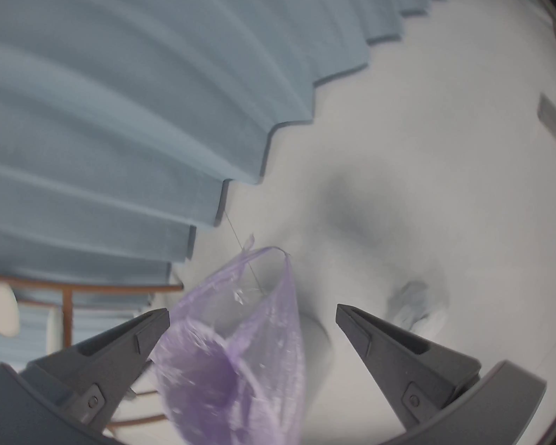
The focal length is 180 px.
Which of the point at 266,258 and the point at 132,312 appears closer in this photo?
the point at 266,258

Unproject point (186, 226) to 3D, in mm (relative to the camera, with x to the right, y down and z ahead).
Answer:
(-306, 13, 558)

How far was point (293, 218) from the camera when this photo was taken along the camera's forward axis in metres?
0.414

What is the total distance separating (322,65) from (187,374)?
2.300ft

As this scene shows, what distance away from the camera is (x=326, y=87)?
16.98 inches

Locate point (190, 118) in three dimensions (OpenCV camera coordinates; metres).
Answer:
(-0.152, -0.190, 0.274)

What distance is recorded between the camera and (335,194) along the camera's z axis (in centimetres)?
37.5

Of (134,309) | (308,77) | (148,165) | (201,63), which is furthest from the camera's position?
(134,309)

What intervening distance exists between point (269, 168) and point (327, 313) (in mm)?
379

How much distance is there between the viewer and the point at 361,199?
1.128ft

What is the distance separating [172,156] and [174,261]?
0.339 metres

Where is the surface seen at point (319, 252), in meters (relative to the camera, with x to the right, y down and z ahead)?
(0.085, 0.061, 0.367)

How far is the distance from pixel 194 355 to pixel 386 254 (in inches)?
13.99

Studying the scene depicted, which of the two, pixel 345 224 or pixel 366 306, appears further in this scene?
pixel 345 224

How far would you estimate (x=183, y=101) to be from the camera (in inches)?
10.13

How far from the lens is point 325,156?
1.317 ft

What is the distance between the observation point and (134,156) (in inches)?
11.76

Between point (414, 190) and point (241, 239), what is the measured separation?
0.414 metres

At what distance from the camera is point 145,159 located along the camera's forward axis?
1.050ft

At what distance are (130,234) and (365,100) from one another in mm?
698

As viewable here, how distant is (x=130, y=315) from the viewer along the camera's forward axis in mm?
706

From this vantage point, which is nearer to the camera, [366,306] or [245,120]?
[366,306]

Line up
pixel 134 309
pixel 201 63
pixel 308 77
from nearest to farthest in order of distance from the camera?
1. pixel 201 63
2. pixel 308 77
3. pixel 134 309
